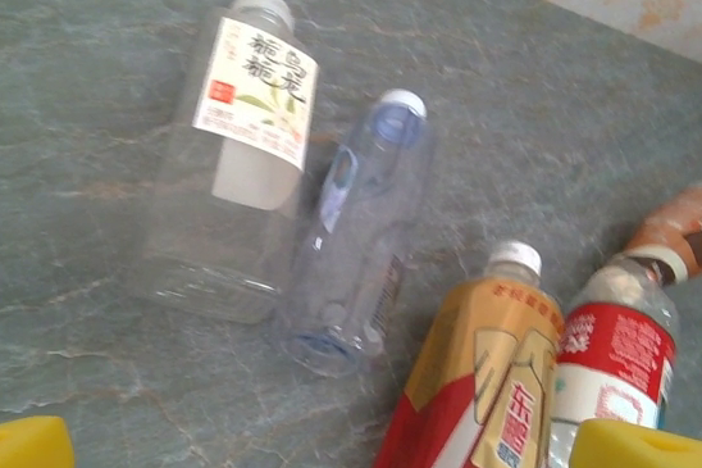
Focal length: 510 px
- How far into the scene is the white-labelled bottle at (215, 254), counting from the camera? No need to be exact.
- 21 cm
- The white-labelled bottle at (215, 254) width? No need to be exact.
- 6 cm
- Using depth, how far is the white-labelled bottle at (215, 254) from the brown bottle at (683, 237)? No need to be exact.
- 35 cm
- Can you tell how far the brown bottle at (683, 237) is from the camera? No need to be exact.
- 37 cm
